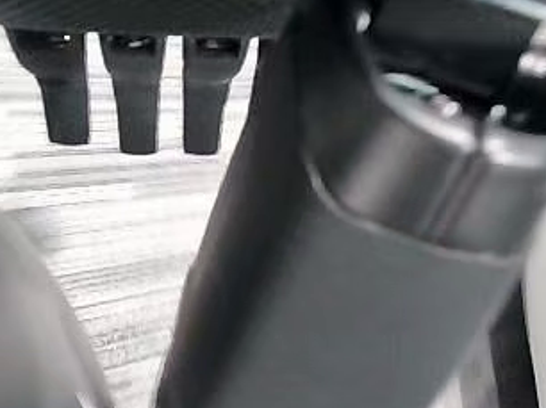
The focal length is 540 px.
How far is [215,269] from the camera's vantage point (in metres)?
0.07

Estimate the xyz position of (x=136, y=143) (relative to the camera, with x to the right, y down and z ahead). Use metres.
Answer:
(-0.040, -0.018, 0.153)

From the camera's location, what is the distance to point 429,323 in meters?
0.07

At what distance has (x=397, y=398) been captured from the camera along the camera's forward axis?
0.256ft

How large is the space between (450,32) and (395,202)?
1.8cm

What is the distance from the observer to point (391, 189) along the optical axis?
0.06m

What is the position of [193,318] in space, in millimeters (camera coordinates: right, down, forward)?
(-12, 17, 80)

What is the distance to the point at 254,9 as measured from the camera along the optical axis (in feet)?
0.22

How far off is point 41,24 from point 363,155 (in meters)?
0.05

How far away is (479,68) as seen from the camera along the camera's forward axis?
0.07 m

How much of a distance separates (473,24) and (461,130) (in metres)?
0.01

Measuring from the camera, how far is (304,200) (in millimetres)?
62

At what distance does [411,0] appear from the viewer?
0.06 metres

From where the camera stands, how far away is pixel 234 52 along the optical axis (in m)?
0.11

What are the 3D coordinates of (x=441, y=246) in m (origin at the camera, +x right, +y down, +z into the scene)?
(0.018, 0.005, 0.064)
